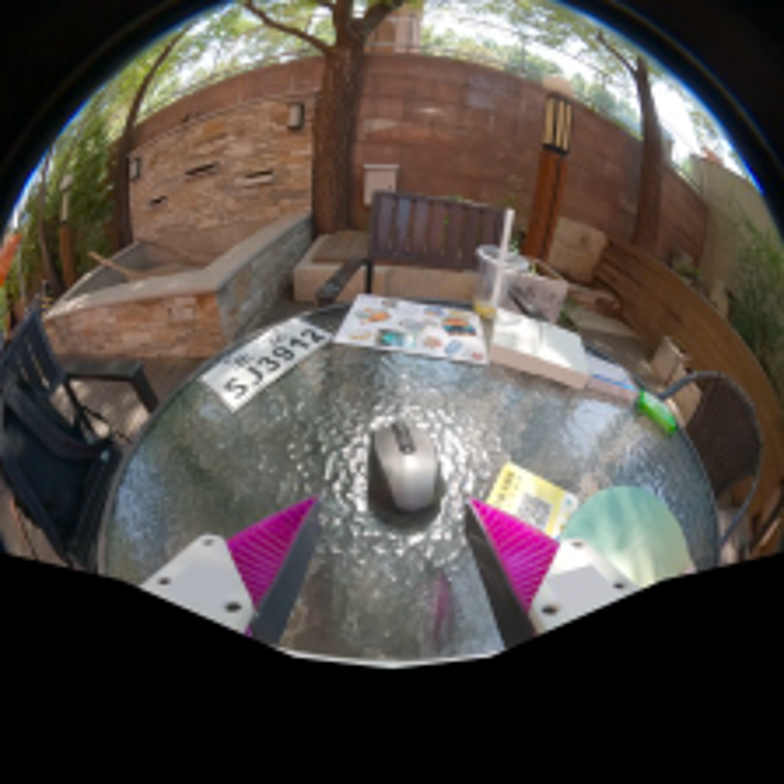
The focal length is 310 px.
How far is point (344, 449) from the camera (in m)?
0.28
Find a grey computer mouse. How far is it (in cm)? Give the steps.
Location: (404, 470)
Opposite edges: (369, 472), (439, 472)
Apparent size = 439 − 369 = 70 px
Real size ≈ 5.6 cm
Distance from the camera = focal length × real size / apparent size = 310 × 5.6 / 70 = 24.8 cm
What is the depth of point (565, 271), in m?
2.97
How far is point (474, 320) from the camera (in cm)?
48.6
